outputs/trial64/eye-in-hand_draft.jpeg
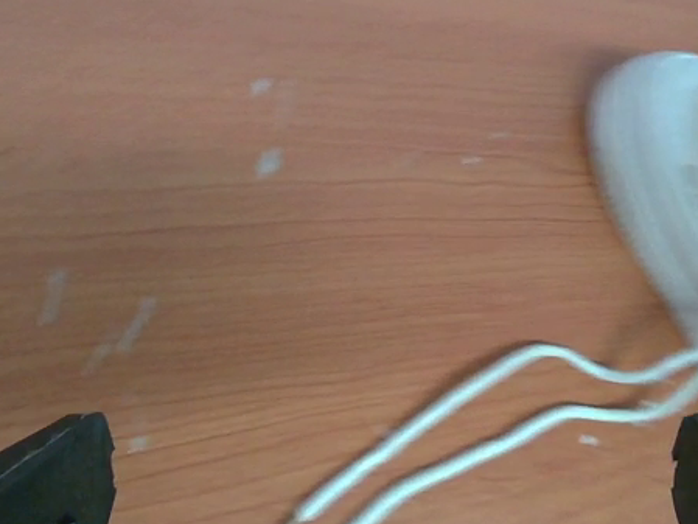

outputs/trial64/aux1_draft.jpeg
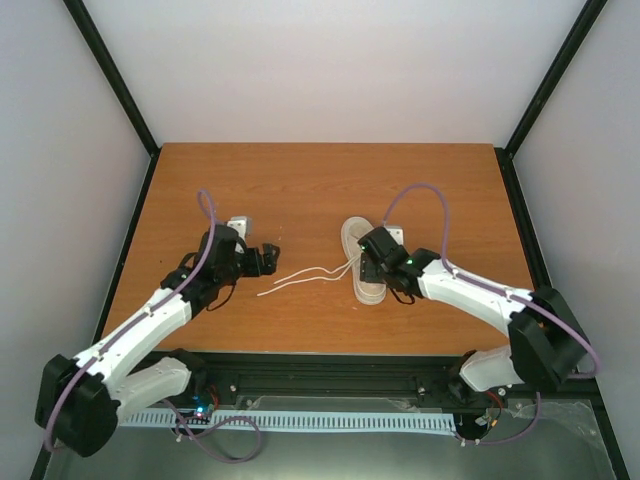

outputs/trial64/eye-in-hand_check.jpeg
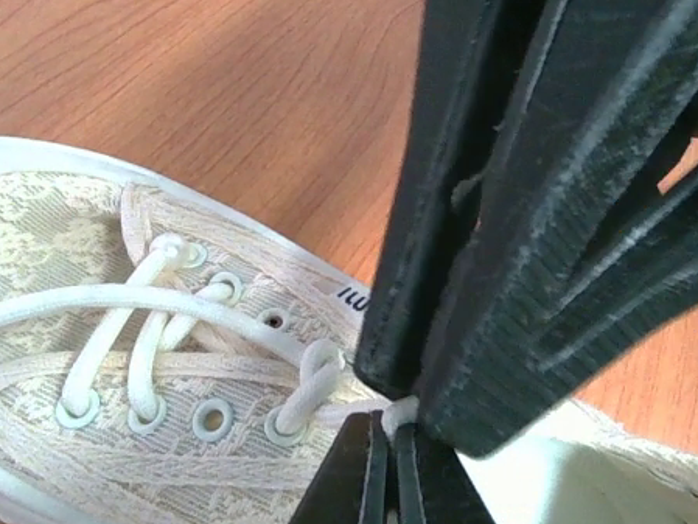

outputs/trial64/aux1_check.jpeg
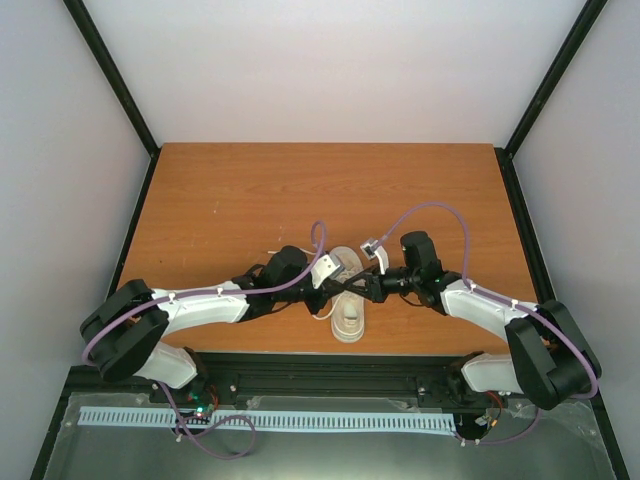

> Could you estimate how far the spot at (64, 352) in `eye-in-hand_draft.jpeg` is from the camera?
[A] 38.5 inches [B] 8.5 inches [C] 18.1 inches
[B] 8.5 inches
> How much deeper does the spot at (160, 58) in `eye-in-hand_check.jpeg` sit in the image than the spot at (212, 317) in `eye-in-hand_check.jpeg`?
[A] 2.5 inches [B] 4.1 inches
[B] 4.1 inches
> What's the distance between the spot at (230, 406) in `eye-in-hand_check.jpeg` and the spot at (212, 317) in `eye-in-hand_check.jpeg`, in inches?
0.9 inches.
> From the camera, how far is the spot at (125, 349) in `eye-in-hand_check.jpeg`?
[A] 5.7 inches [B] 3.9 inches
[A] 5.7 inches
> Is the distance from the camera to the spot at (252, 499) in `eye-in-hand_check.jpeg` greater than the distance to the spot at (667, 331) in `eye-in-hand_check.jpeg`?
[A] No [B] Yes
[A] No
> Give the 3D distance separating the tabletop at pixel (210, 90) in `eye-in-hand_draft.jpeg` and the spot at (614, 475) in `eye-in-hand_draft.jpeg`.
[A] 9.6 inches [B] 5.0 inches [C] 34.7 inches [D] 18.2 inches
[A] 9.6 inches
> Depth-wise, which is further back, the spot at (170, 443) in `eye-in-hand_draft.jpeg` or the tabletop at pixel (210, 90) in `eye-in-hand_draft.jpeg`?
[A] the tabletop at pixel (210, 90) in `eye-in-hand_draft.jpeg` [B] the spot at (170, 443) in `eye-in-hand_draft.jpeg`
[A] the tabletop at pixel (210, 90) in `eye-in-hand_draft.jpeg`
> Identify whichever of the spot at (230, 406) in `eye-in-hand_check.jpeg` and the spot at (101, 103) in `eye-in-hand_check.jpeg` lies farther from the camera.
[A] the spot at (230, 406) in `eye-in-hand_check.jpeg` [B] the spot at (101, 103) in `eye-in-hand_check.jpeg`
[B] the spot at (101, 103) in `eye-in-hand_check.jpeg`
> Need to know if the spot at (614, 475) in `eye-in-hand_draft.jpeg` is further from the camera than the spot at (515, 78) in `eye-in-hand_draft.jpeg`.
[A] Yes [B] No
[B] No
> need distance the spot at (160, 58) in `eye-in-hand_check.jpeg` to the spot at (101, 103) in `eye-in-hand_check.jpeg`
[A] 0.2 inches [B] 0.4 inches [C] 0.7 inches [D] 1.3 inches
[D] 1.3 inches
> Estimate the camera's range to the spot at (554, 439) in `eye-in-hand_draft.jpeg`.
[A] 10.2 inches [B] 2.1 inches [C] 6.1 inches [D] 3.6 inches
[A] 10.2 inches
